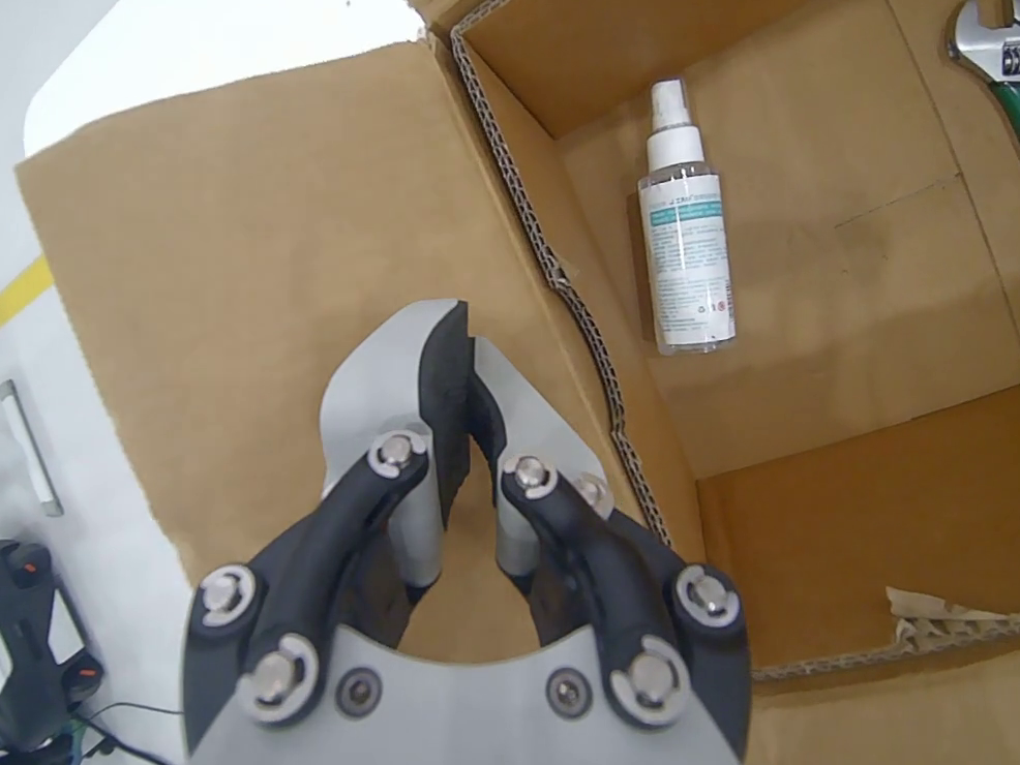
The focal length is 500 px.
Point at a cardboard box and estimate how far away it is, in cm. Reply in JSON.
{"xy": [923, 412], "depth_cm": 24.8}
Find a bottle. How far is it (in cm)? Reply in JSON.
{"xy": [679, 192], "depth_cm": 24.2}
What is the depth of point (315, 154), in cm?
15.3
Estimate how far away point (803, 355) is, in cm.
26.5
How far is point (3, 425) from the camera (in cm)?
164.5
